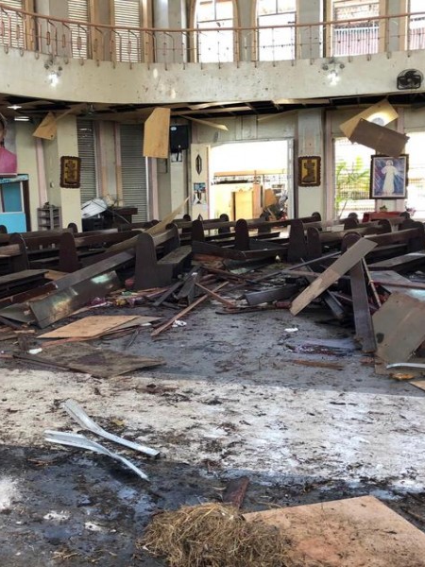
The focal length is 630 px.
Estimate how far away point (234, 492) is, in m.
3.10
